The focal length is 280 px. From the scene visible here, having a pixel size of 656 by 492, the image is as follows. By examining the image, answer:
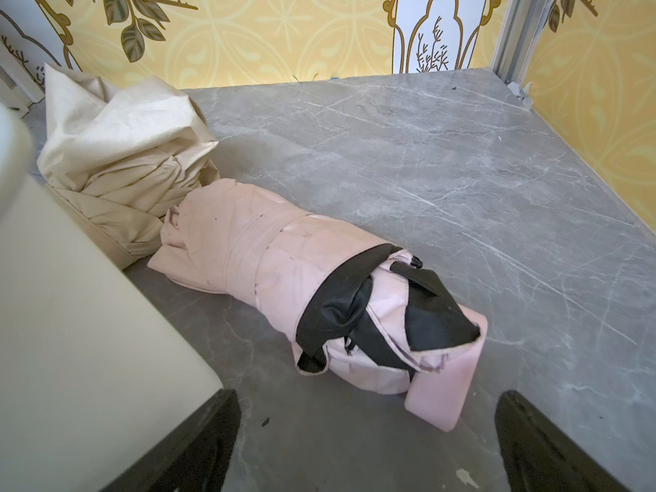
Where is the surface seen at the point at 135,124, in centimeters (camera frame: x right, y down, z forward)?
(-11.6, -6.9, 18.4)

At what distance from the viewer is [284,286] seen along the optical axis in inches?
5.24

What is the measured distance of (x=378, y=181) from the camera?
0.838ft

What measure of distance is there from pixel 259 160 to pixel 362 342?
0.755ft

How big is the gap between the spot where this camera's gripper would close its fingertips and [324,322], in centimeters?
3.6

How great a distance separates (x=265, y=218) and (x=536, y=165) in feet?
0.847

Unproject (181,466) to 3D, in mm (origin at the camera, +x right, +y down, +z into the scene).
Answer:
(-37, 52, 75)

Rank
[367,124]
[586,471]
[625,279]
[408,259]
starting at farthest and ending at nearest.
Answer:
1. [367,124]
2. [625,279]
3. [408,259]
4. [586,471]

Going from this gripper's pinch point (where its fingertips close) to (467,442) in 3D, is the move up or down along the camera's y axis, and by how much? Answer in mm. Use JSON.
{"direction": "down", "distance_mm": 41}

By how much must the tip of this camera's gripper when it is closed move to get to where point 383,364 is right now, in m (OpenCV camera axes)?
(0.012, -0.003, 0.023)

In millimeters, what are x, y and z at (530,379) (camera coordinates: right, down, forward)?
(113, 69, 141)

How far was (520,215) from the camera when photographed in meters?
0.210

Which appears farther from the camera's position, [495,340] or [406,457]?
[495,340]

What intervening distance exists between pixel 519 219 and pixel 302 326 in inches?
7.57

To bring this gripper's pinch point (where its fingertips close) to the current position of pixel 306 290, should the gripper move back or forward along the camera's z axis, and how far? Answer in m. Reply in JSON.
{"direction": "forward", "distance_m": 0.032}

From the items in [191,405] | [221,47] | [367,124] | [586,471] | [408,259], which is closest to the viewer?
[586,471]

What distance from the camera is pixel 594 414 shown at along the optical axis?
127 millimetres

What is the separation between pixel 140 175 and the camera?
0.193m

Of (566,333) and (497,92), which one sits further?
(497,92)

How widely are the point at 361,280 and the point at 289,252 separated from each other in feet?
0.129

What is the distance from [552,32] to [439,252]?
13.95 inches

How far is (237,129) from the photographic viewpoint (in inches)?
13.32

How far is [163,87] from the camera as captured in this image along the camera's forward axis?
0.196 meters

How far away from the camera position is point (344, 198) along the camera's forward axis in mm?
247

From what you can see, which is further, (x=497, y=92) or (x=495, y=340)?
(x=497, y=92)

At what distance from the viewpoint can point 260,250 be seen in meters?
0.147

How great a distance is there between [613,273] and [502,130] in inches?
7.14
